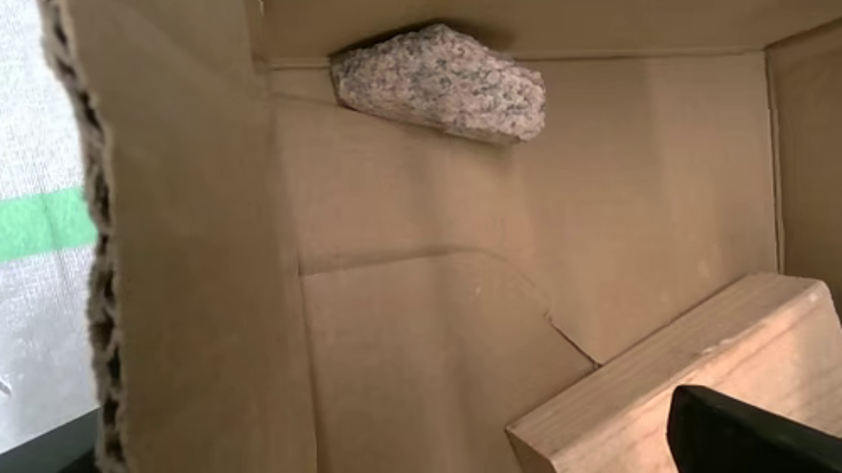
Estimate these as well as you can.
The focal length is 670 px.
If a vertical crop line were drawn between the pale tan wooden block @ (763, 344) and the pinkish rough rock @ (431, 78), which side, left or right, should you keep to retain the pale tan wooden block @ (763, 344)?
right

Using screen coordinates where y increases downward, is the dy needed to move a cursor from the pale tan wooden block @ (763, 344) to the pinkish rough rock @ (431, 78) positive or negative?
negative

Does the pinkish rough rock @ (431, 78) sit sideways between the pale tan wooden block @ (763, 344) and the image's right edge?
no

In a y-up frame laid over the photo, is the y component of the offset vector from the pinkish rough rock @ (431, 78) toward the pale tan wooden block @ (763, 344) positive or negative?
negative

